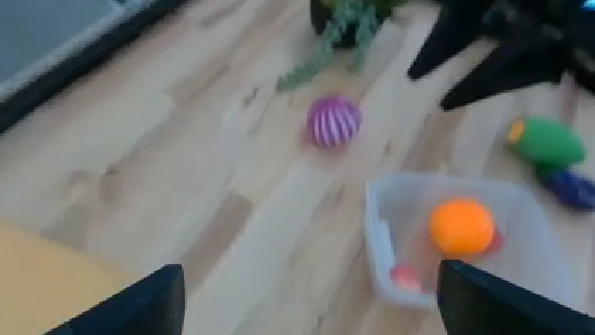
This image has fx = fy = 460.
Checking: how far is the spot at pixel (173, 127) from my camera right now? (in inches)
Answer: 17.8 in
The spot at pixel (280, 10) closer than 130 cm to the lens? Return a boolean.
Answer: true
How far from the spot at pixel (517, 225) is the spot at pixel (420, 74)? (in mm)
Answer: 179 mm
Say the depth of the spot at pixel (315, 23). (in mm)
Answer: 580 mm
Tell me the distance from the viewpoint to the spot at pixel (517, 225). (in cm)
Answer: 44.4 cm
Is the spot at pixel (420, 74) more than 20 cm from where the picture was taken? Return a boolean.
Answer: true
